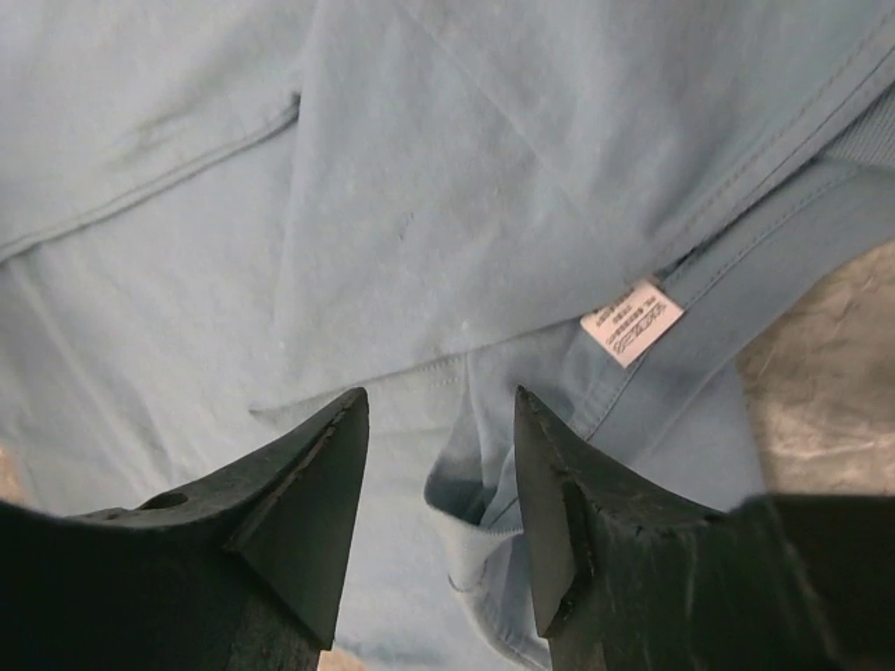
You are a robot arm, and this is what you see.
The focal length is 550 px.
Query: If the cloth located at (228, 255) were dragged vertically to the bottom of the photo, would the bottom-right quarter contain it?
Result: no
Query: To centre the cloth located at (228, 255) in the photo, should the camera be panned right or left?
Result: left
